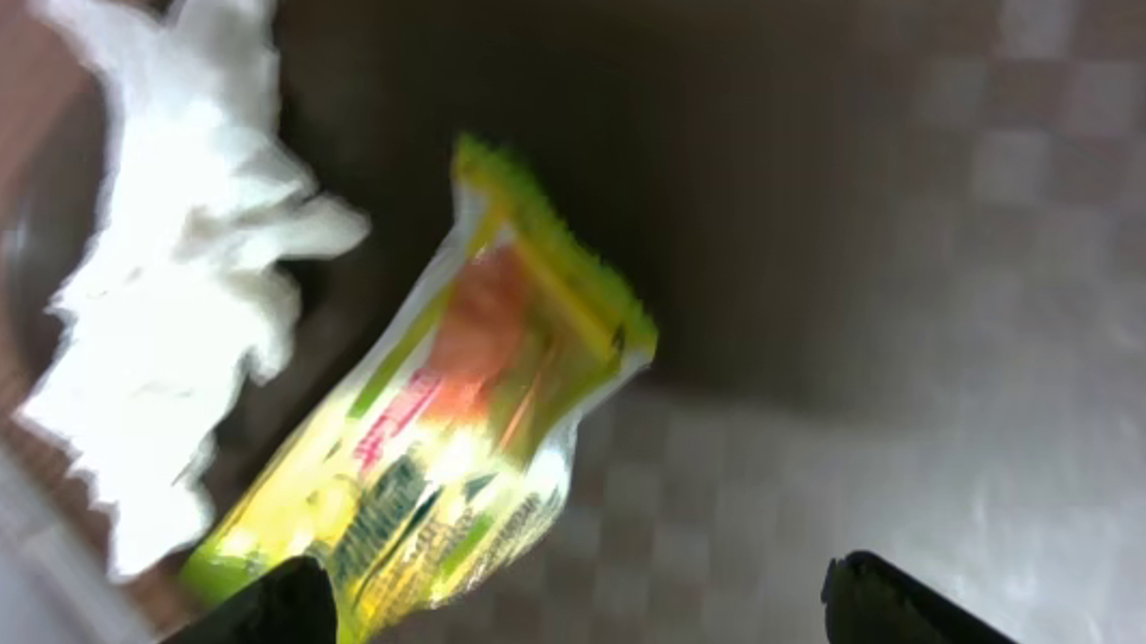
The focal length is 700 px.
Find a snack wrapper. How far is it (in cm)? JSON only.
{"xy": [412, 485], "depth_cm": 16.1}
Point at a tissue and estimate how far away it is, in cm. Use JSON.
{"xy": [177, 302], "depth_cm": 15.3}
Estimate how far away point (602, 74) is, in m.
0.145
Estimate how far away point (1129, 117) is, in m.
0.121
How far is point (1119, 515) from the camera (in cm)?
13.2
